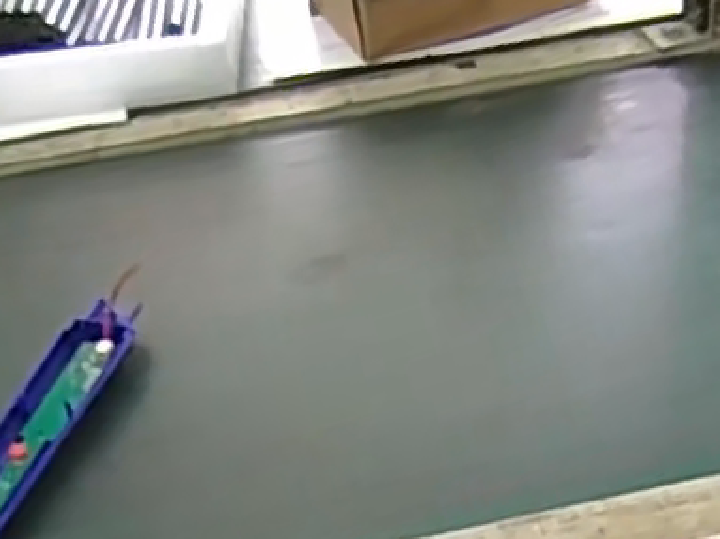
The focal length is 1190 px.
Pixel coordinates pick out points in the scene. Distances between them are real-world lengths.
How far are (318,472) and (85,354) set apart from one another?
29.8 cm

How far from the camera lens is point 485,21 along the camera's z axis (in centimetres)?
88.0

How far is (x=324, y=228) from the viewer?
87.6 centimetres

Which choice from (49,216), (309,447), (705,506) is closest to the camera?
(705,506)

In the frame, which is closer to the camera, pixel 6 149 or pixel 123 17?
pixel 6 149

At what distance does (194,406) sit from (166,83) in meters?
0.236

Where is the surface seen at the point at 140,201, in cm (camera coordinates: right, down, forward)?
(-15.0, -4.7, 81.6)

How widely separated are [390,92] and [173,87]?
6.24 inches

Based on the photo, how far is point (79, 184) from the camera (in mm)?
819

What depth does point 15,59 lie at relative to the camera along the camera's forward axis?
2.908ft

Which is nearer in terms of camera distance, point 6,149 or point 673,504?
point 673,504

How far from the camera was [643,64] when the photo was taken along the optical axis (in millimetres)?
867

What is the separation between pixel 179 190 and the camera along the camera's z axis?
0.825 metres

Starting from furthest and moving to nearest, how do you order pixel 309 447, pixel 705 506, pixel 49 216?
pixel 309 447 → pixel 49 216 → pixel 705 506

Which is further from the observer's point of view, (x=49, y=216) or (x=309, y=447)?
(x=309, y=447)

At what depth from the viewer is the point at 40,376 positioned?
617 millimetres

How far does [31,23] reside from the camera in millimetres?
931

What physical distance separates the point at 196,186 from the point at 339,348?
165mm

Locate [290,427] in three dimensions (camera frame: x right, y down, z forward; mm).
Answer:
(-50, 114, 871)

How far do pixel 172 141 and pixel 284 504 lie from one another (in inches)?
10.72

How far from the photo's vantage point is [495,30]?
887mm

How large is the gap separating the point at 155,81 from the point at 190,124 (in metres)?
0.047

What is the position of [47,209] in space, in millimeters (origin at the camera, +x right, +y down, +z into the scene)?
(-208, -41, 803)
